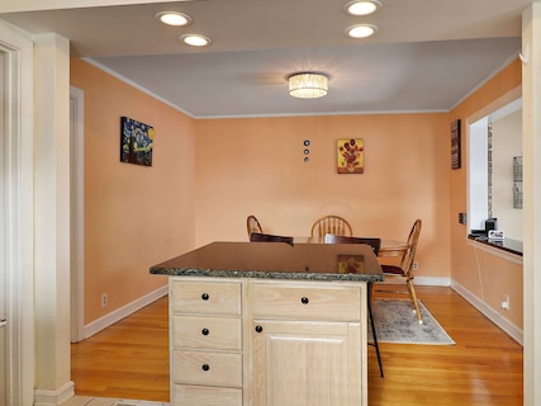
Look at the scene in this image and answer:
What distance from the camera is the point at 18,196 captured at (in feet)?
6.97

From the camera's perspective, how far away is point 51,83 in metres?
2.19

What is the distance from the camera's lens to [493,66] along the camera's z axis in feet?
10.3

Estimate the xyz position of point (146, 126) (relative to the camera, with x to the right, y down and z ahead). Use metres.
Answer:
(-1.22, -0.76, 3.98)

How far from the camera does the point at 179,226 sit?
4813mm

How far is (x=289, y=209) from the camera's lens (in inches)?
199

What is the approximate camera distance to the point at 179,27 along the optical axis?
80.3 inches

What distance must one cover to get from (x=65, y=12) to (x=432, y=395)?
2.78 meters

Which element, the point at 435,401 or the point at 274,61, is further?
the point at 274,61

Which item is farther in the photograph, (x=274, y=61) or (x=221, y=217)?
(x=221, y=217)

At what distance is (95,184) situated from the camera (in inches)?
127

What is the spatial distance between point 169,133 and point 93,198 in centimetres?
155

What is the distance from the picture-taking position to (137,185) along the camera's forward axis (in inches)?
151

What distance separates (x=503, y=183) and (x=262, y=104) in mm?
2717

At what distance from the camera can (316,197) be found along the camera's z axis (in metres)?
4.98

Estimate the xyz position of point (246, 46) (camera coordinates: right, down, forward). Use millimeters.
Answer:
(-132, -892, 2253)

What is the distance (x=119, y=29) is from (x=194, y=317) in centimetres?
152

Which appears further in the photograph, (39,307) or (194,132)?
(194,132)

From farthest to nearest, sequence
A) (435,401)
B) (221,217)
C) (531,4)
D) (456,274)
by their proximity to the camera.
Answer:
(221,217), (456,274), (435,401), (531,4)

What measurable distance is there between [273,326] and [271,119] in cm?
376

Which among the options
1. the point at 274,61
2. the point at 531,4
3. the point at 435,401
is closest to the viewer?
the point at 531,4

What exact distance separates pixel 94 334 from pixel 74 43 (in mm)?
2184

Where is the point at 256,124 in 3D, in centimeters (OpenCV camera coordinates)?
(-17, -101, 512)
